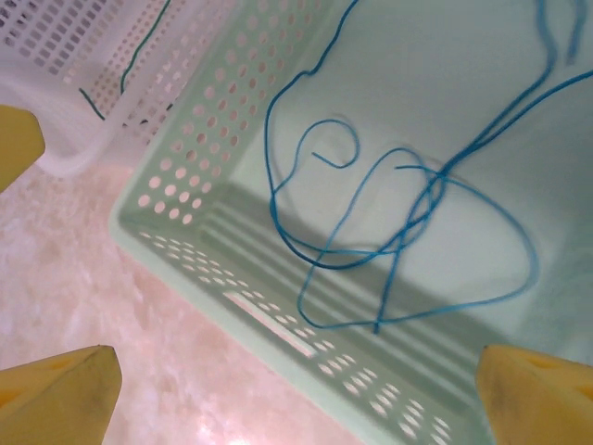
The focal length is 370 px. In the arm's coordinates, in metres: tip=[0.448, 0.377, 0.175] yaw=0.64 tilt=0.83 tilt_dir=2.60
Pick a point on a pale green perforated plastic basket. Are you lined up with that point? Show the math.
Pale green perforated plastic basket: at (190, 215)
Going straight down, the gripper lands at: (389, 349)
Gap right in the picture ≈ -0.146 m
Gap up in the picture ≈ 0.101 m
Picture right, in the arm's axes = (cos(yaw), sin(yaw)) = (cos(0.64), sin(0.64)) = (0.802, 0.597)
Picture up, in the arm's axes = (-sin(yaw), cos(yaw)) = (-0.597, 0.802)
Move = gap right × picture right + gap up × picture up = -0.146 × (0.802, 0.597) + 0.101 × (-0.597, 0.802) = (-0.177, -0.006) m
New position = tip + move = (0.448, 0.377) + (-0.177, -0.006) = (0.271, 0.371) m
Distance to move = √((-0.177)² + (-0.006)²) = 0.177 m
Lined up (within 0.02 m)? 0.177 ≥ 0.02, so no
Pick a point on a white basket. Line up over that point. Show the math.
White basket: at (62, 46)
Going straight down, the gripper lands at: (389, 349)
Gap right in the picture ≈ -0.309 m
Gap up in the picture ≈ 0.301 m
Picture right, in the arm's axes = (cos(yaw), sin(yaw)) = (cos(0.64), sin(0.64)) = (0.802, 0.597)
Picture up, in the arm's axes = (-sin(yaw), cos(yaw)) = (-0.597, 0.802)
Move = gap right × picture right + gap up × picture up = -0.309 × (0.802, 0.597) + 0.301 × (-0.597, 0.802) = (-0.428, 0.057) m
New position = tip + move = (0.448, 0.377) + (-0.428, 0.057) = (0.020, 0.434) m
Distance to move = √((-0.428)² + 0.057²) = 0.432 m
Lined up before moving (within 0.02 m)? 0.432 ≥ 0.02, so no
